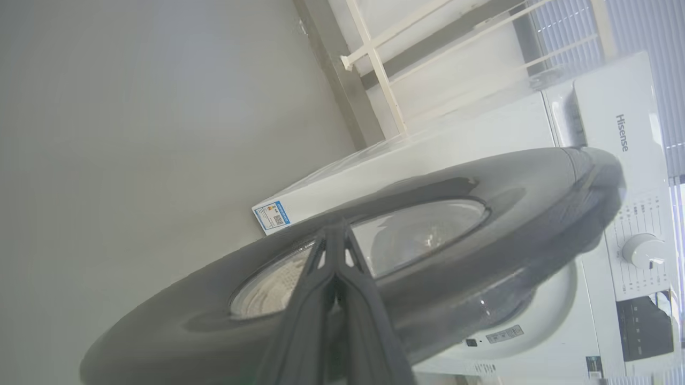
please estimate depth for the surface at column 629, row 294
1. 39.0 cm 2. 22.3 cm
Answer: 1
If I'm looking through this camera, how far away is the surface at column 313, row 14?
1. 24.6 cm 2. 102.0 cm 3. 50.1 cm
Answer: 2
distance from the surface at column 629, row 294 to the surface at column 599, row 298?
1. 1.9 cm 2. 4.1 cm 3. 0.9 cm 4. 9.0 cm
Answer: 2
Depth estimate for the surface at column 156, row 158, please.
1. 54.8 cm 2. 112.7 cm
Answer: 1
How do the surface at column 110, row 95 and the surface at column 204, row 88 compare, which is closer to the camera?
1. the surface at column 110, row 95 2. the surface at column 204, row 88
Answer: 1
